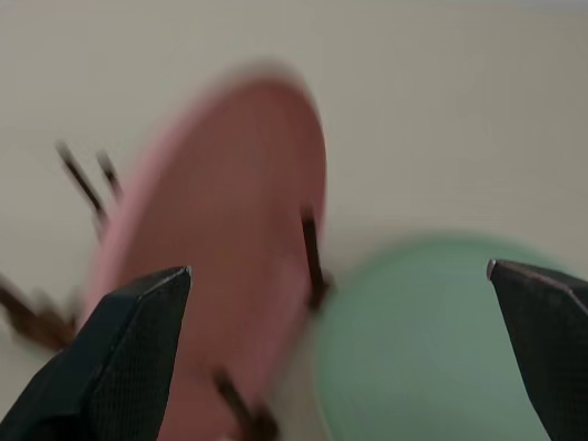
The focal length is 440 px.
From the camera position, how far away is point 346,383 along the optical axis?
0.283 meters

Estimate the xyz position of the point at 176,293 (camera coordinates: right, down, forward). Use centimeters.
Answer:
(-2.5, 1.6, 9.5)

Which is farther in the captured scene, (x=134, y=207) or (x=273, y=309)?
(x=273, y=309)

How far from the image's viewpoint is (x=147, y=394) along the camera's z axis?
7.6 cm

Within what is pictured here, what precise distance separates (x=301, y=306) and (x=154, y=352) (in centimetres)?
23.4

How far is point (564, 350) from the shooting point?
0.243 feet

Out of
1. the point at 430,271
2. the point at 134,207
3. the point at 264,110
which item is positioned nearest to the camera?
the point at 134,207

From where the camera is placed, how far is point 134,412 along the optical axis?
0.231ft

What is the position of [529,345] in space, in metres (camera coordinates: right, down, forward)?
(0.046, 0.025, 0.085)

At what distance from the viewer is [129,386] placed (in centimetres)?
6.9

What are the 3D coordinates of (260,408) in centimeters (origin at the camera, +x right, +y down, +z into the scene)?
(-2.1, 11.9, 27.6)

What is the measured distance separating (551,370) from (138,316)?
73 mm

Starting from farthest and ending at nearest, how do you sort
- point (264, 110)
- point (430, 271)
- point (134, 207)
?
point (430, 271) → point (264, 110) → point (134, 207)

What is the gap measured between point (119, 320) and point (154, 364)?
1.3cm

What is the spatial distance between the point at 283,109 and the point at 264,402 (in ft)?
0.598

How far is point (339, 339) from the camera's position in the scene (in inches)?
11.89

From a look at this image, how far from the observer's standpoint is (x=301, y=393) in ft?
0.933

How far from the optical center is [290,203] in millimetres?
269

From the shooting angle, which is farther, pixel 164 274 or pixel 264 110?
pixel 264 110

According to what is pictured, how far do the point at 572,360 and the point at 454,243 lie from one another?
0.892ft

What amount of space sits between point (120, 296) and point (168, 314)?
0.014m

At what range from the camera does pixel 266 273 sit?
27.0 cm
